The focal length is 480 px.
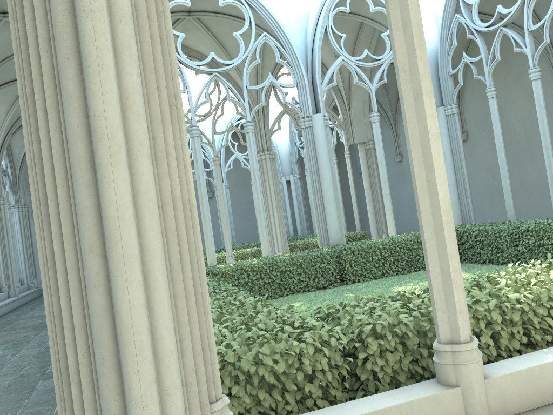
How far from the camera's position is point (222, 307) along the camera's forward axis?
4.25m

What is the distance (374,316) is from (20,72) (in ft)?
7.86

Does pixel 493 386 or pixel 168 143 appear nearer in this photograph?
pixel 168 143

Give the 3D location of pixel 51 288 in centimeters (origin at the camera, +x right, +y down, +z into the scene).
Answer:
(-96, 34, 204)

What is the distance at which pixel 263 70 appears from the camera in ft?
51.0

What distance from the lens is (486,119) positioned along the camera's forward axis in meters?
17.2

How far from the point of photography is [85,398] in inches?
78.0

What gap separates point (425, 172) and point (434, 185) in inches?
3.3

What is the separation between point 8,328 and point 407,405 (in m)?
12.0

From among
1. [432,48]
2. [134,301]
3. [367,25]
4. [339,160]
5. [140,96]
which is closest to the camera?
[134,301]

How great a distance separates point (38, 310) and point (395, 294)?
14536mm

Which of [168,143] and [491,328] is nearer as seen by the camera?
[168,143]

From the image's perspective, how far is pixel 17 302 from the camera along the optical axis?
1729 centimetres

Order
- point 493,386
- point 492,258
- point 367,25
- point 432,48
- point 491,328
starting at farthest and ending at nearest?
point 367,25, point 432,48, point 492,258, point 491,328, point 493,386

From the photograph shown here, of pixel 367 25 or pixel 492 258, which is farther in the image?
pixel 367 25

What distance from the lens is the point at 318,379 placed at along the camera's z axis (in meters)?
2.76

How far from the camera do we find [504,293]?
3.19m

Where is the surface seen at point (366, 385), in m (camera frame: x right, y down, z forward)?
(0.55, 1.09, 2.93)

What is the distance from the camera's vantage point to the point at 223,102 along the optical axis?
15.9 metres

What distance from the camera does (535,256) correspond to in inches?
363

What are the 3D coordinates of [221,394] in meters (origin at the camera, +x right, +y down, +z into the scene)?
(-0.26, 0.87, 2.24)

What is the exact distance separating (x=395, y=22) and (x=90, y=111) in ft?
5.64

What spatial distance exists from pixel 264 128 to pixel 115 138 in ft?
47.0
